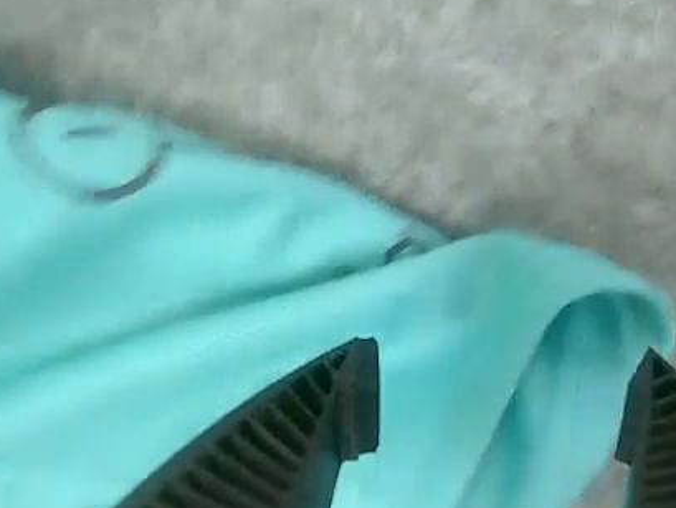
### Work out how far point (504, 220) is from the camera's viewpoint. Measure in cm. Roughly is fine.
Around 18 centimeters

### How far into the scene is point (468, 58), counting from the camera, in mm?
Around 175 millimeters

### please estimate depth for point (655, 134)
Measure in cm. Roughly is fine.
Around 18 centimeters

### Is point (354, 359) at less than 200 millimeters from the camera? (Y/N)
Y

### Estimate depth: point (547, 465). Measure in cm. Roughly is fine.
Around 17 centimeters

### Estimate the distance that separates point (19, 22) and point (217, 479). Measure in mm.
Around 127 millimeters

